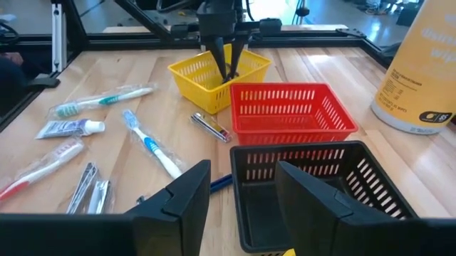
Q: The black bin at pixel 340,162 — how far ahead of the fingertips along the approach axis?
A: 14.0 centimetres.
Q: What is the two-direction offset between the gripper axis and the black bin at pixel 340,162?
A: 12.1 centimetres right, 7.3 centimetres down.
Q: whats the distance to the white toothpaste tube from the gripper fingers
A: 31.9 centimetres.
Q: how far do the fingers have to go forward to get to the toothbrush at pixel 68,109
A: 27.0 centimetres.
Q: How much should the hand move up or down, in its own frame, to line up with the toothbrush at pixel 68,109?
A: 4.8 centimetres down.
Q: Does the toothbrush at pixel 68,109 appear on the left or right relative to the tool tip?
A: Left.
